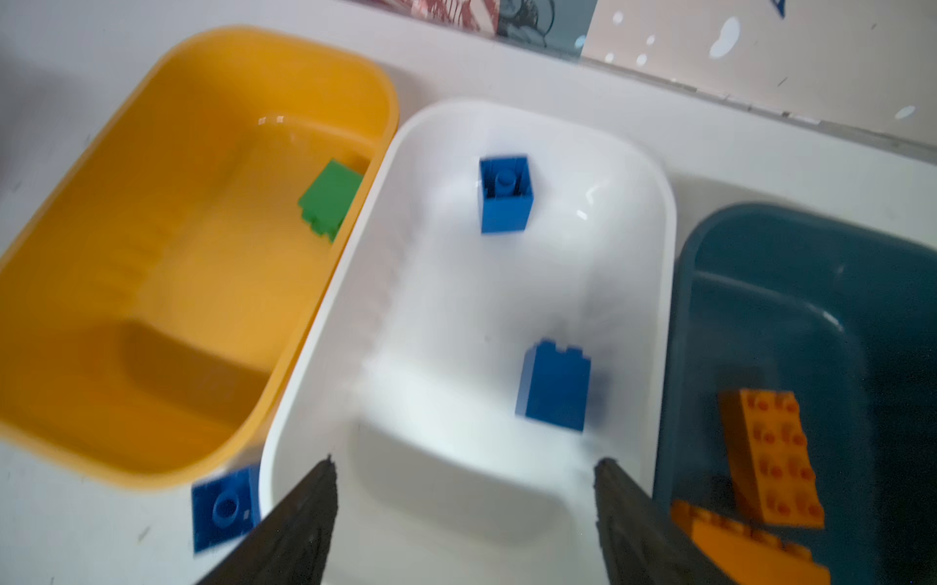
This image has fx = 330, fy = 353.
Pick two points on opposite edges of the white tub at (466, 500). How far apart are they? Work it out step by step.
Actual span ~ 16.5 cm
Edges: (310, 334), (662, 367)
Apparent span = sqrt((662 - 310)**2 + (367 - 334)**2) = 354 px
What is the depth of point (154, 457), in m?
0.159
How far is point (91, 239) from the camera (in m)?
0.196
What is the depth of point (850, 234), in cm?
17.6
